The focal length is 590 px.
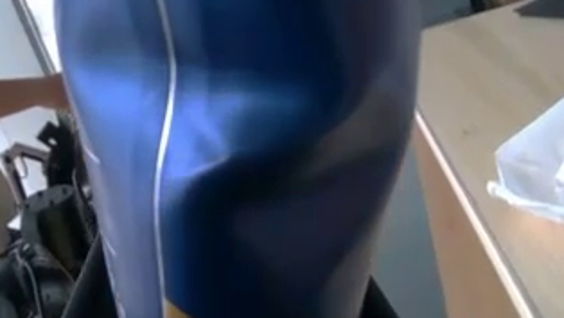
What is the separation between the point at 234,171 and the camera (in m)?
0.050

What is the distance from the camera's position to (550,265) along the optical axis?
0.410 metres

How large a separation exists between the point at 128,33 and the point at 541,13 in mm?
983

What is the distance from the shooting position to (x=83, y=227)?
1.618ft

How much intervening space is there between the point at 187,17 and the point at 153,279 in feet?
0.081

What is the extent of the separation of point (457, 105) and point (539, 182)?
295 millimetres

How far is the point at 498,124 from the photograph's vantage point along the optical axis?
64.2 cm

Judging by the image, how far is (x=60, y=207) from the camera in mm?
481

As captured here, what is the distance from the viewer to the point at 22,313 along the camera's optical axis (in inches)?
20.27

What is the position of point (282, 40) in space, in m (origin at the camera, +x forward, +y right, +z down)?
(0.047, 0.000, -0.009)

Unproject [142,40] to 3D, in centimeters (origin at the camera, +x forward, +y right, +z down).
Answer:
(4.8, -1.1, -0.9)

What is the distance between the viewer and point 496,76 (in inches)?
30.54

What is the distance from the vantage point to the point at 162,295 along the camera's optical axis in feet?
0.182

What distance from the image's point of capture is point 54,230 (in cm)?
48.2

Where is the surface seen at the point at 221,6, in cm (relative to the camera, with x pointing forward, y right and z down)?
(4.5, -0.5, -1.1)
